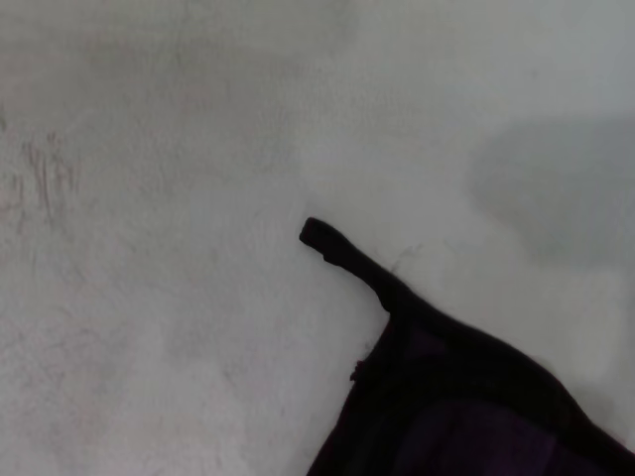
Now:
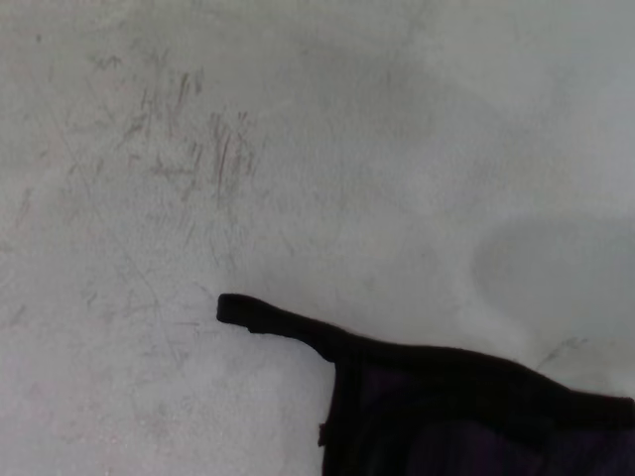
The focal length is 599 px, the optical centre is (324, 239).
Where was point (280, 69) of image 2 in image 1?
[74, 82]
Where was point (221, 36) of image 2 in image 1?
[10, 67]
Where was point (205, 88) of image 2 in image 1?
[9, 121]
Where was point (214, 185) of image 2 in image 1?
[43, 210]
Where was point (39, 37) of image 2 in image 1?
out of view
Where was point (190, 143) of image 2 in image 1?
[10, 177]
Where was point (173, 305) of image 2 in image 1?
[37, 333]
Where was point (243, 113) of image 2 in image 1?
[51, 134]
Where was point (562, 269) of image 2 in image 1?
[383, 187]
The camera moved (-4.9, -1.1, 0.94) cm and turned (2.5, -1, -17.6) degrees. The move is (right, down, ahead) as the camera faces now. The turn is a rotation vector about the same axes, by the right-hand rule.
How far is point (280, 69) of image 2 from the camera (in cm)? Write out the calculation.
In image 1: (74, 82)
Lens distortion: small
With the camera's turn undone = (74, 82) rotated by (-2.5, 1, 17.6) degrees = (143, 45)
Disparity in x = 143 - 280 = -137 px
Pixels from centre = 143 - 324 = -181 px
Depth = (focal length · move right - pixels from centre · move ahead) / disparity = (599 · (-4.9) - (-181) · 0.94) / (-137) = (-2935.1 - (-170.14)) / (-137) = -2764.96 / (-137) = 20.2 cm
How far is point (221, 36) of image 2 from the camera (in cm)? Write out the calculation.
In image 1: (10, 67)
Lens distortion: small
With the camera's turn undone = (10, 67) rotated by (-2.5, 1, 17.6) degrees = (89, 13)
Disparity in x = 89 - 221 = -132 px
Pixels from centre = 89 - 324 = -235 px
Depth = (focal length · move right - pixels from centre · move ahead) / disparity = (599 · (-4.9) - (-235) · 0.94) / (-132) = (-2935.1 - (-220.9)) / (-132) = -2714.2 / (-132) = 20.6 cm
